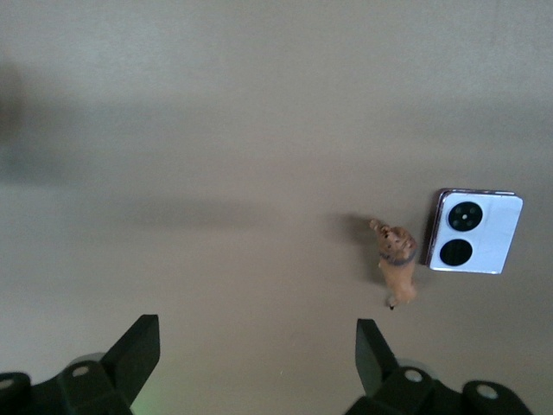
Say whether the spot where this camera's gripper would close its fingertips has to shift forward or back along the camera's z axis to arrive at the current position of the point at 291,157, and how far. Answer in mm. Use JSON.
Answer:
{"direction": "forward", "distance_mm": 171}

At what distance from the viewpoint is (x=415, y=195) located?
1.108 ft

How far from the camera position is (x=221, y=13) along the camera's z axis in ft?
0.97

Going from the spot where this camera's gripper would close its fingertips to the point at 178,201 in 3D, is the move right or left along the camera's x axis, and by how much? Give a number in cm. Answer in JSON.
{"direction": "left", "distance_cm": 9.9}

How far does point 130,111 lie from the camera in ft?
1.09

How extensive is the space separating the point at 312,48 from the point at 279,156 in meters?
0.10

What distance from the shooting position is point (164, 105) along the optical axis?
0.33m

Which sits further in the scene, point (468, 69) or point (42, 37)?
point (42, 37)

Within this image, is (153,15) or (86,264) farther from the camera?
(86,264)

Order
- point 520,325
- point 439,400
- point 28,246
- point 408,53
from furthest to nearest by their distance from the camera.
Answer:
point 28,246 → point 520,325 → point 408,53 → point 439,400

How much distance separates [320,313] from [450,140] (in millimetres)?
235

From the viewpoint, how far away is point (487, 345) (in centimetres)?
39.4

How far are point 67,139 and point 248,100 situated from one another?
0.20 metres

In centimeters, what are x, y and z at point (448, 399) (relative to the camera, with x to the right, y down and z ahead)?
(5.1, 5.7, 10.1)

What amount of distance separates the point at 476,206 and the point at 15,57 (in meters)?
0.47

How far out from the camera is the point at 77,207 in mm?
380

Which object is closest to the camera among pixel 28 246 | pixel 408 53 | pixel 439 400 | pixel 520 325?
pixel 439 400

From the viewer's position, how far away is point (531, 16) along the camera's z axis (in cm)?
27.4

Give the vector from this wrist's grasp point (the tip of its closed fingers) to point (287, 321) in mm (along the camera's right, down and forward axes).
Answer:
(20, 72, 244)

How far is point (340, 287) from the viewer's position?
0.38 meters

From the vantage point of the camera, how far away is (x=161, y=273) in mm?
401

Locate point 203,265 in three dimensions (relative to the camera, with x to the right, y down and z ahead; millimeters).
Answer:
(-88, 64, 391)

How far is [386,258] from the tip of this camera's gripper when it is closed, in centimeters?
17.0

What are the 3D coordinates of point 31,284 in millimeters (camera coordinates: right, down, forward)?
(-319, 95, 427)

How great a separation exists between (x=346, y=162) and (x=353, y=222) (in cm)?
6.6

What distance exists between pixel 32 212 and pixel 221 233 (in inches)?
8.90

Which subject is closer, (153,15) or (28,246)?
(153,15)
